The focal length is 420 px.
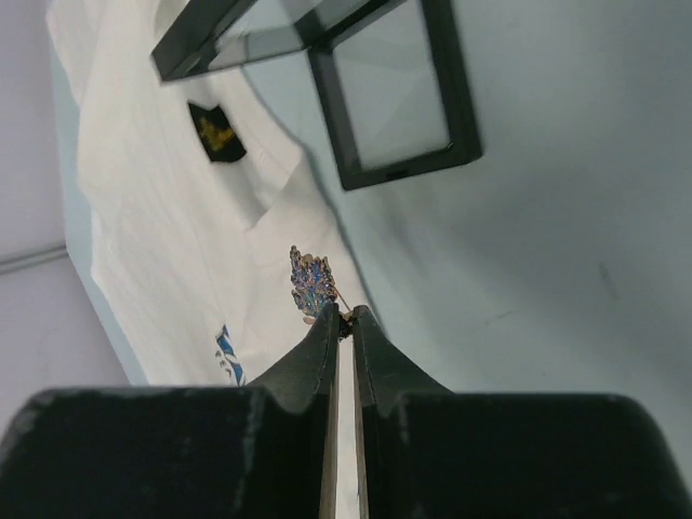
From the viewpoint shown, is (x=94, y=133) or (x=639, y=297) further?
(x=94, y=133)

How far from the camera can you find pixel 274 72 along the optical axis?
21.9cm

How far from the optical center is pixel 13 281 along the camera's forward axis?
882 millimetres

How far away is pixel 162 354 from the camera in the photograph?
0.598m

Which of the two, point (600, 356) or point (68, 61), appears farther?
point (68, 61)

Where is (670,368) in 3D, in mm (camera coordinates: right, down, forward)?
(95, 31, 124)

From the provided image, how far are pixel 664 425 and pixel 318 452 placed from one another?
13.0 centimetres

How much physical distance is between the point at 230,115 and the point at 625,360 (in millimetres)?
234

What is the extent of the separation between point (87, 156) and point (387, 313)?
1.318 feet

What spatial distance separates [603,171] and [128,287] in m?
0.633

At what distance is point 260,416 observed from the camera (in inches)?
1.30

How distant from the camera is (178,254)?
401 millimetres

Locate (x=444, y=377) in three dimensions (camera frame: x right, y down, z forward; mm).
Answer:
(44, 54, 196)

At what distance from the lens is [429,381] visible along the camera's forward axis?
79 millimetres

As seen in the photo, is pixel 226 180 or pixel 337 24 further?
pixel 226 180

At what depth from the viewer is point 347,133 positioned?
0.187m

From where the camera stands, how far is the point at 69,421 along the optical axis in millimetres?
33

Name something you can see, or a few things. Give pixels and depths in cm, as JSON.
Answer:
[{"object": "brooch", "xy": [311, 284], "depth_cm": 16.3}, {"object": "shirt", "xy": [162, 216], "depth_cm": 40.0}]
